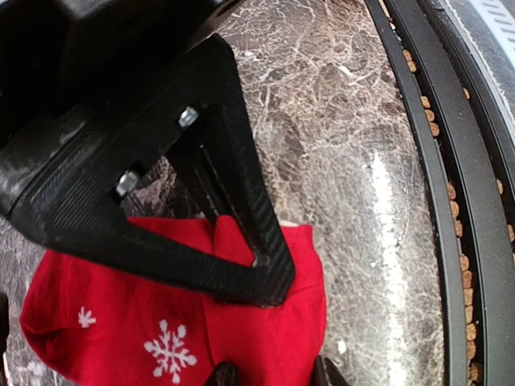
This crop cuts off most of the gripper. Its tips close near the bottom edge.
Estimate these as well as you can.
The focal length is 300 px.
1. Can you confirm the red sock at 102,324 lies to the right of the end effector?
No
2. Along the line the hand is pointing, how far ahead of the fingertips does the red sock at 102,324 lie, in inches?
0.7
